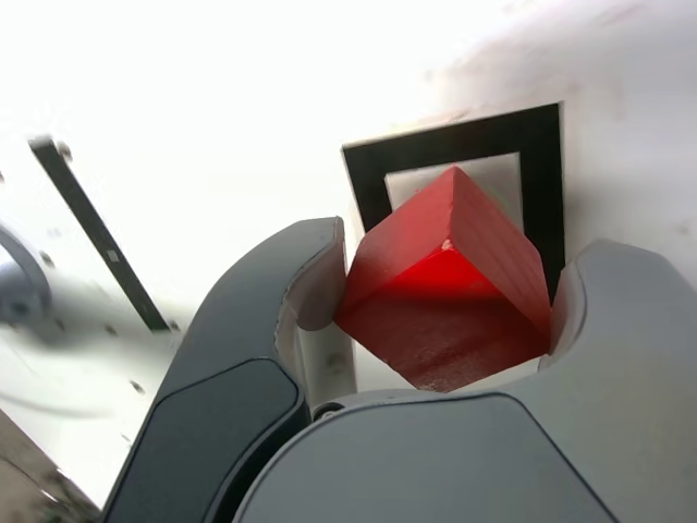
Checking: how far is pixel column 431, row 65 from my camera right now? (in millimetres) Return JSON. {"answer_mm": 177}
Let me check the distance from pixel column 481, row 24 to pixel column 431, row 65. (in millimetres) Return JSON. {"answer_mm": 24}
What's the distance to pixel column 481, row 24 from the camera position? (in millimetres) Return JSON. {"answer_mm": 165}
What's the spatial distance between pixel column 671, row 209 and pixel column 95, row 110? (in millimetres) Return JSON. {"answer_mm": 289}
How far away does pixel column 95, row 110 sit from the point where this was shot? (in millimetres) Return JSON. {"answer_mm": 229}
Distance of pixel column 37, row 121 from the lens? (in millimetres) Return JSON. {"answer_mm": 242}
